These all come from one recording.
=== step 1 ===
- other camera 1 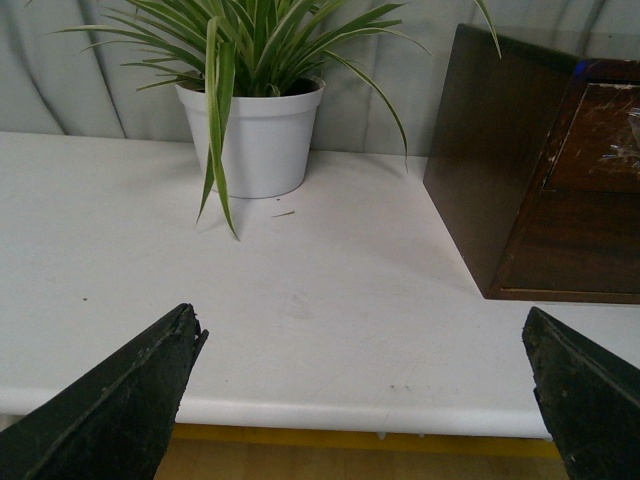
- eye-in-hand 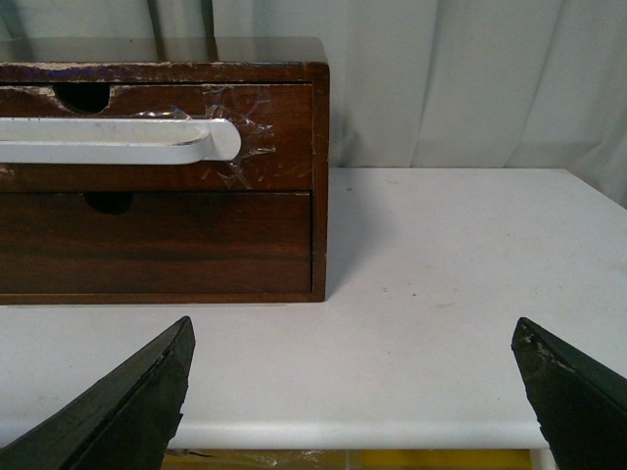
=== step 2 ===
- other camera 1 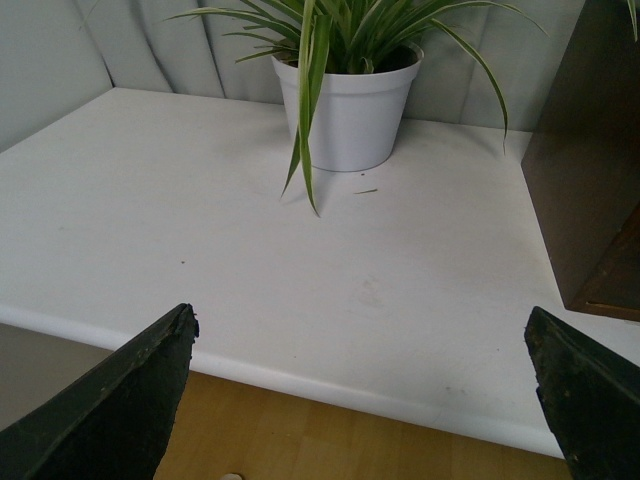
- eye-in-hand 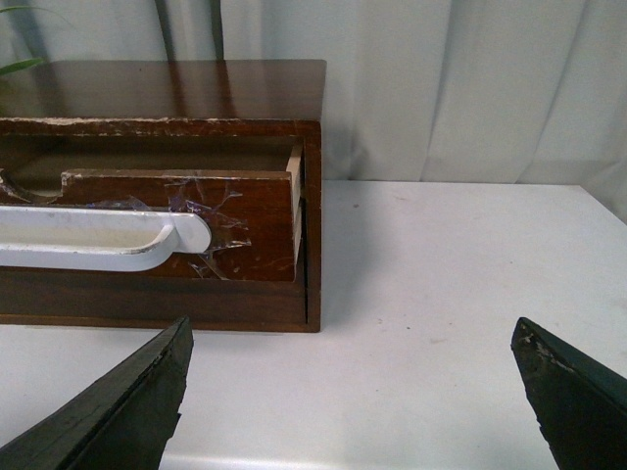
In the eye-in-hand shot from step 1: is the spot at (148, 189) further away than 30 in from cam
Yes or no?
No.
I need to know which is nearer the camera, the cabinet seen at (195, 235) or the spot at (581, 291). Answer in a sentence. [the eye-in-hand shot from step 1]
Between the cabinet seen at (195, 235) and the spot at (581, 291), the one closer to the camera is the cabinet seen at (195, 235).
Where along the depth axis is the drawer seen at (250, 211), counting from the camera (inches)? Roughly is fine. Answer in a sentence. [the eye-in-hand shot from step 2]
The camera depth at the drawer seen at (250, 211) is 9 in.
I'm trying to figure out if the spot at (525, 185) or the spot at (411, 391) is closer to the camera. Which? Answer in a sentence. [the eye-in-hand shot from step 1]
Comparing the spot at (525, 185) with the spot at (411, 391), the nearer to the camera is the spot at (411, 391).
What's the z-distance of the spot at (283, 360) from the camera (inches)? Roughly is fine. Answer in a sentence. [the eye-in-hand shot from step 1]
From the lens, the spot at (283, 360) is about 12 in away.
